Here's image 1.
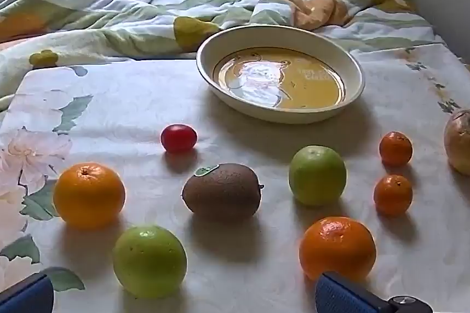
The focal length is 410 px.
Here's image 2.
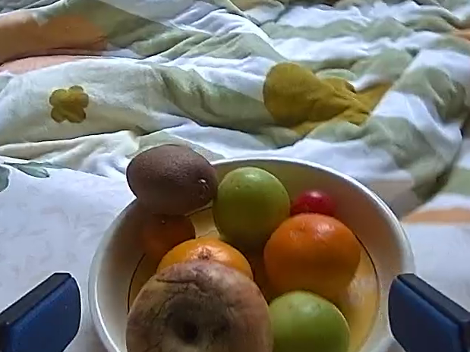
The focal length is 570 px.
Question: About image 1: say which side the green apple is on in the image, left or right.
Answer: left

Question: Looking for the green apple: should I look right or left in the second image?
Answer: right

